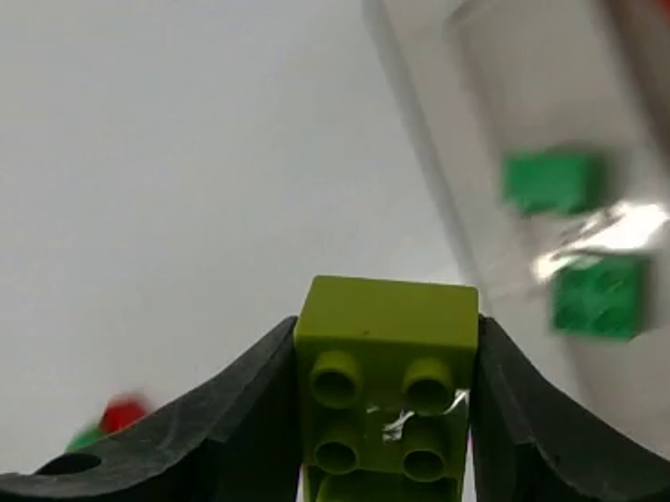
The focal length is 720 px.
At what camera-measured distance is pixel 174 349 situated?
43.6 cm

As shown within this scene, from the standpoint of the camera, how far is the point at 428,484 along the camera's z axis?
0.466 feet

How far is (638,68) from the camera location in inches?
10.55

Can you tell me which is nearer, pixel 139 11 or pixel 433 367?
pixel 433 367

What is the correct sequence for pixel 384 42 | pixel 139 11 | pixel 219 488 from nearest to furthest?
1. pixel 219 488
2. pixel 384 42
3. pixel 139 11

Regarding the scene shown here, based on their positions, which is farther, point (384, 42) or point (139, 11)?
point (139, 11)

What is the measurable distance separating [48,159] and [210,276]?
164mm

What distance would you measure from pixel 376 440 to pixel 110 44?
384 mm

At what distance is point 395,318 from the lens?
0.129 meters

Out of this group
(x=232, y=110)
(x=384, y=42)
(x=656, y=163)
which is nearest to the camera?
(x=656, y=163)

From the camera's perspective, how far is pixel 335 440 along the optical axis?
13.2 cm

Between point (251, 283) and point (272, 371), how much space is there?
0.940 ft

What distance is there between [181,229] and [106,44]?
0.422 ft

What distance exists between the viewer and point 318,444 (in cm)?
13.4

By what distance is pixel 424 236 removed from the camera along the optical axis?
331 millimetres

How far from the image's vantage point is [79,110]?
0.475m

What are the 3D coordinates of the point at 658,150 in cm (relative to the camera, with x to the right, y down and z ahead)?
(12.5, -3.9, 26.6)

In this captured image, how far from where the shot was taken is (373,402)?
131 mm

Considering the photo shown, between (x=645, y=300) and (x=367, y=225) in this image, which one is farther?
(x=367, y=225)

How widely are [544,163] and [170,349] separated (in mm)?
264

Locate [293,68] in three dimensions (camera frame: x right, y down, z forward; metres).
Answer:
(-0.021, -0.093, 0.370)

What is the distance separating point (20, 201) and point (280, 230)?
0.232m

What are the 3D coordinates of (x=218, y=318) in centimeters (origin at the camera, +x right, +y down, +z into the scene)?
(-6.5, 3.8, 41.3)
